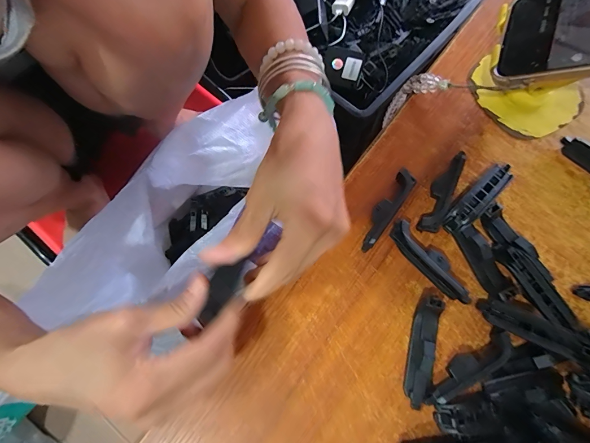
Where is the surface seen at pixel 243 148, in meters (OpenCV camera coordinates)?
(-0.071, -0.099, 0.431)

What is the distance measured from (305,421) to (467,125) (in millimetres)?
277

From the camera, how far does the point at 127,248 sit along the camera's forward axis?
419 mm

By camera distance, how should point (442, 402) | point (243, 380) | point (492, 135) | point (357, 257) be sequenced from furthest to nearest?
1. point (492, 135)
2. point (357, 257)
3. point (243, 380)
4. point (442, 402)

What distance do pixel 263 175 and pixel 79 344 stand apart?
0.14 meters

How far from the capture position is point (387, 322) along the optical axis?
23.9 cm

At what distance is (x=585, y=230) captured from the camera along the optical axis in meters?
0.26

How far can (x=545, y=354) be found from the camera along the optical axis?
0.22 meters

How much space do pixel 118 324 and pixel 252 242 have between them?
0.292 ft

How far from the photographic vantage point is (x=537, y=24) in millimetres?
237

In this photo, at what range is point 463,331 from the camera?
23.7cm

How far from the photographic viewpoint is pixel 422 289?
0.806 ft

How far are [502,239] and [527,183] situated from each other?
6.0 centimetres

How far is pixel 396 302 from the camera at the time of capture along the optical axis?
0.24 m

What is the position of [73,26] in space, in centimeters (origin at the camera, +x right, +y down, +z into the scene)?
(-13.1, -11.6, 18.7)

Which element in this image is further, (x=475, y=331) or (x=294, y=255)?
(x=475, y=331)

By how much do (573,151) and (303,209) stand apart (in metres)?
0.25

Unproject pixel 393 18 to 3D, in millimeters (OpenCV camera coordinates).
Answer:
(230, -473, 737)

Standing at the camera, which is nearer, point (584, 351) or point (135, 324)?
point (135, 324)

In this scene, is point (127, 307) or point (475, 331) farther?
point (475, 331)

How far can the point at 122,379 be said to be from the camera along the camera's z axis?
15.9 centimetres

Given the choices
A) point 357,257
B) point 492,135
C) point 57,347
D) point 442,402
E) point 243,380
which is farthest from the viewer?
point 492,135

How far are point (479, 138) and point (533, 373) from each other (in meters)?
0.19
